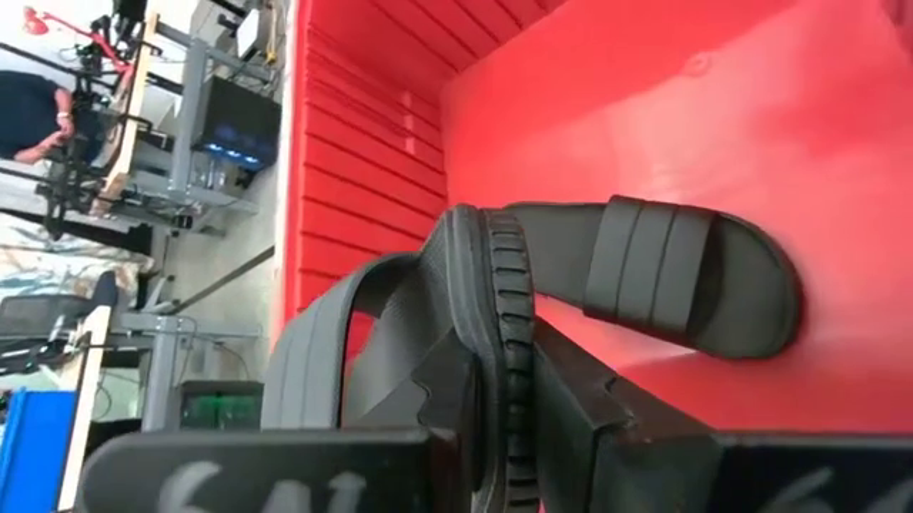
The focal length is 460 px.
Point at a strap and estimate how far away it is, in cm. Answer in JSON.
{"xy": [651, 237], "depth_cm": 32.6}
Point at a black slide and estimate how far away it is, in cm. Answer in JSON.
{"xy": [671, 270], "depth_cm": 31.6}
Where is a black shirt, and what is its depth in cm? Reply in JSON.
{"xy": [26, 90], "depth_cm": 292.4}
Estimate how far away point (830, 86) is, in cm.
32.2
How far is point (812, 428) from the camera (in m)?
0.289
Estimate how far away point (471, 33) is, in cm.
52.7
